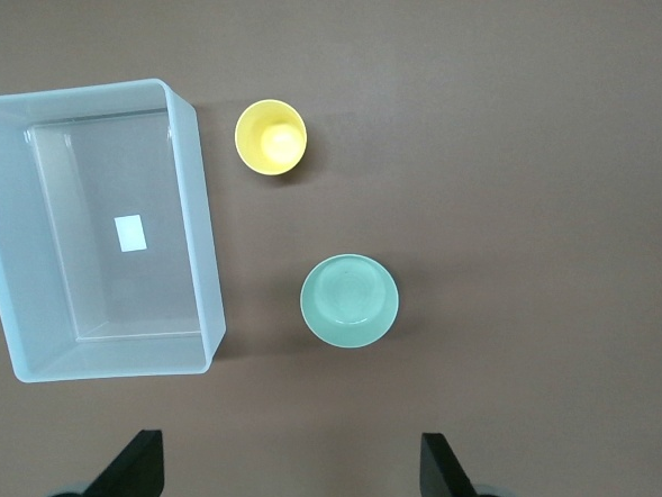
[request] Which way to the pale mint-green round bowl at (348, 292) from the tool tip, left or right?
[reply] From what I can see, right.
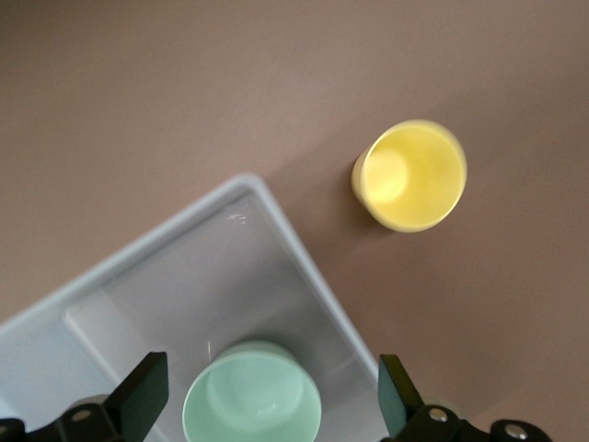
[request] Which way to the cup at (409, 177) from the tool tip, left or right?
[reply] From what I can see, right.
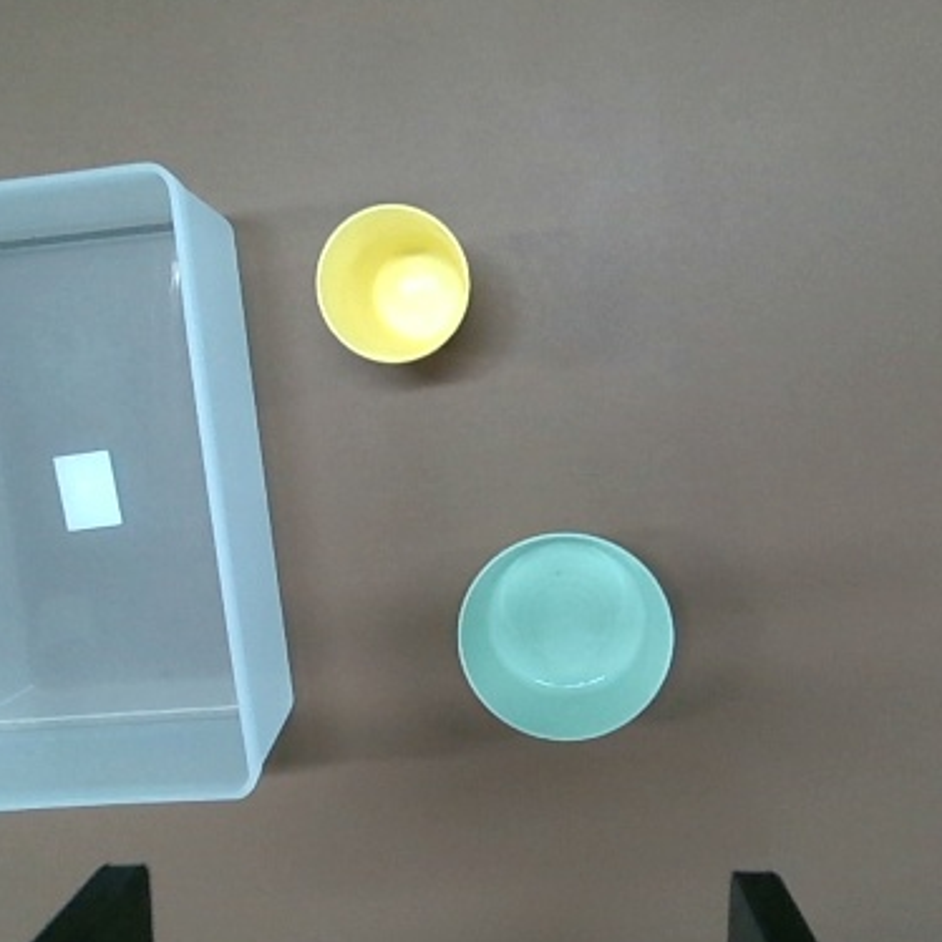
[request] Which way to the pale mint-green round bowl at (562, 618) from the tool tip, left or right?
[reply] From what I can see, right.
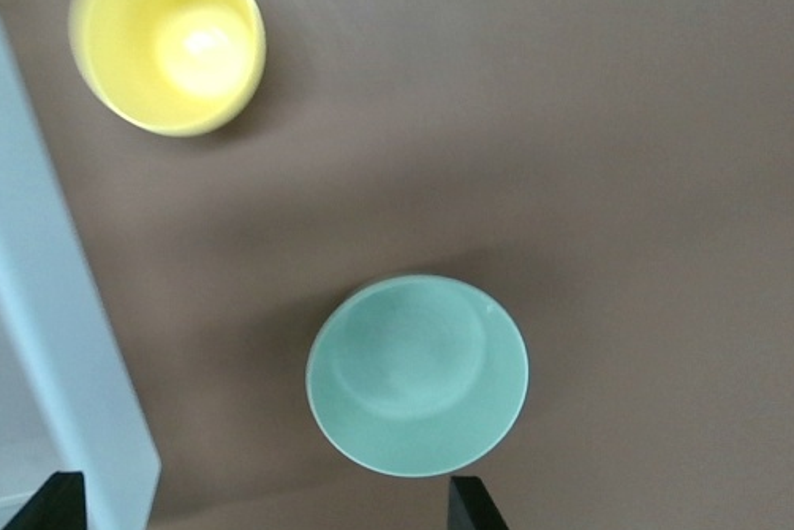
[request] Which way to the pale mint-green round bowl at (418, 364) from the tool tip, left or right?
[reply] From what I can see, right.
